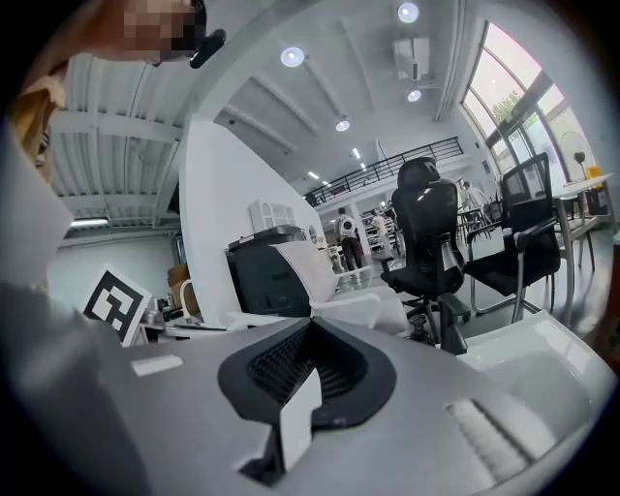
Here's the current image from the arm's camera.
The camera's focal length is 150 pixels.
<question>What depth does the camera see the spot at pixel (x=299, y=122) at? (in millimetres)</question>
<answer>About 4416 millimetres.</answer>
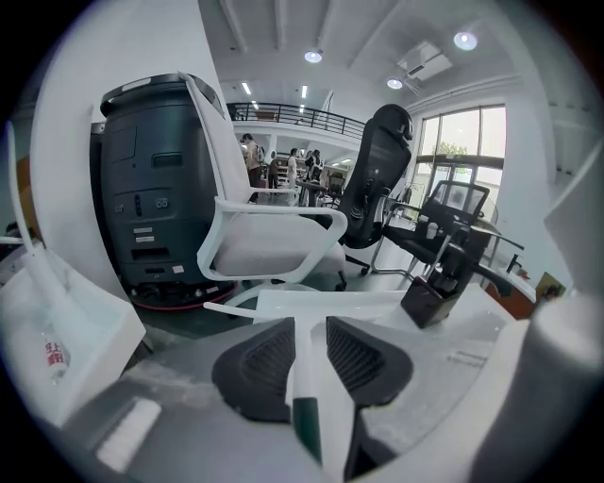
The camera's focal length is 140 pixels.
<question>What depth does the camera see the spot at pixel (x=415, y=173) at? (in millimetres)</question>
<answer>About 4030 millimetres.</answer>
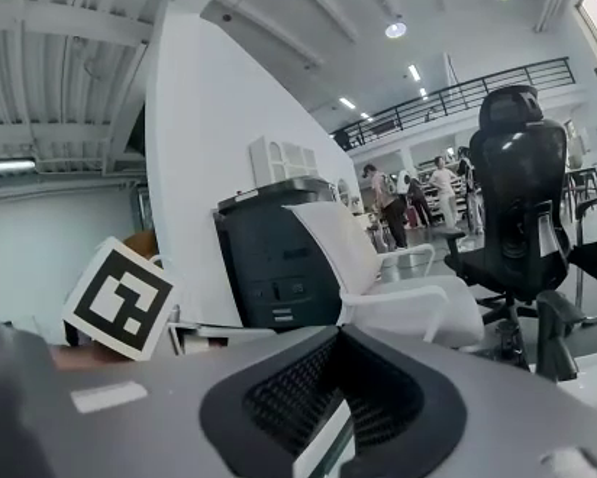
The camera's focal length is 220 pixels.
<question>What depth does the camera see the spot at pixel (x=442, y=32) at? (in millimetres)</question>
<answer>About 3072 millimetres.</answer>
